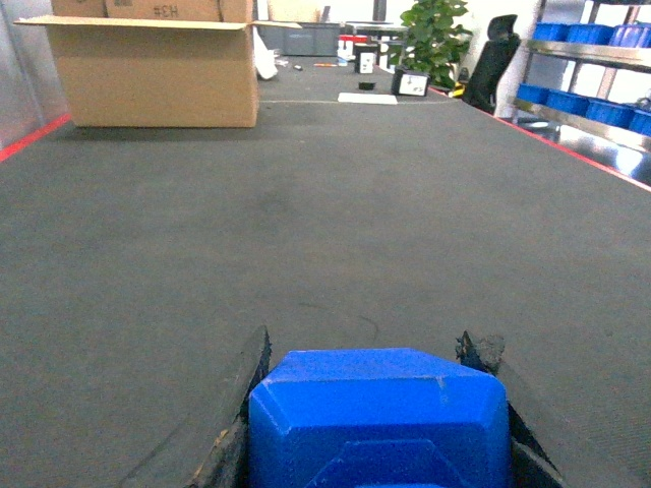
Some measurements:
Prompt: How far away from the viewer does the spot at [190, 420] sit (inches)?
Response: Looks like 2.7 inches.

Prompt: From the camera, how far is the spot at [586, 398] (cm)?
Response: Close to 36.6 centimetres.

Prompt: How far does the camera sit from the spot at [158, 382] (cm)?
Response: 36.4 centimetres.

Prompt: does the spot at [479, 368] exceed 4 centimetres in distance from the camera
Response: Yes

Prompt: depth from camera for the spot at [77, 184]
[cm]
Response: 74.3 centimetres.

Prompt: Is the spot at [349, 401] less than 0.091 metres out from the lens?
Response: Yes

